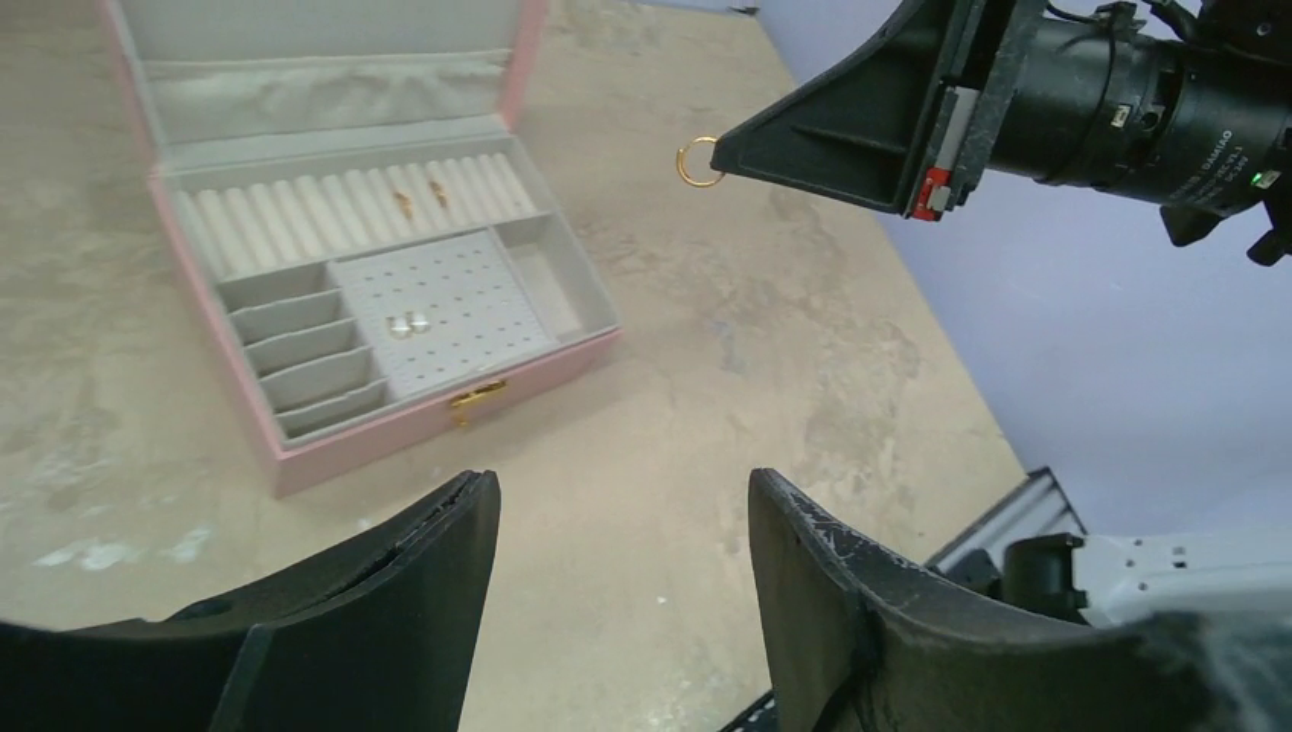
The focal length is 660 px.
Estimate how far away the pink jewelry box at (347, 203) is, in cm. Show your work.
True span ≈ 23.0 cm
Edges: (174, 252), (527, 154)
Span in the image = √((527 - 174)² + (252 - 154)²) = 366 px
Distance from the camera = focal length × true span / span in the image = 660 × 23.0 / 366 = 41.5 cm
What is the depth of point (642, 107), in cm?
70.1
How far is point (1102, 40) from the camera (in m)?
0.23
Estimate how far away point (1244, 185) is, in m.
0.24
